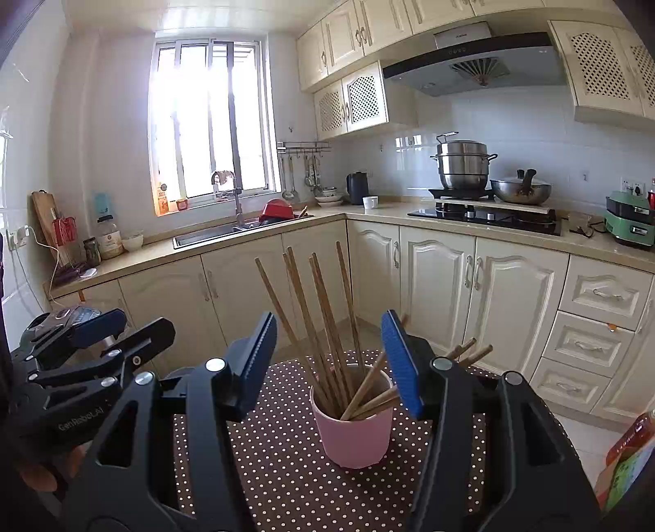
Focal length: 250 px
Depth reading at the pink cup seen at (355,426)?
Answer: 0.18 meters.
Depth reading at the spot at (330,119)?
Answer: 1.78 meters.
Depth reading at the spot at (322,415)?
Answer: 0.19 meters.
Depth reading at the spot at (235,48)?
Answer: 1.47 meters.
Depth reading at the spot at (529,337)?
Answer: 0.75 meters.
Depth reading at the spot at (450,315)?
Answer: 1.08 meters.
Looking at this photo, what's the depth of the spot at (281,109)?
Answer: 1.72 meters.
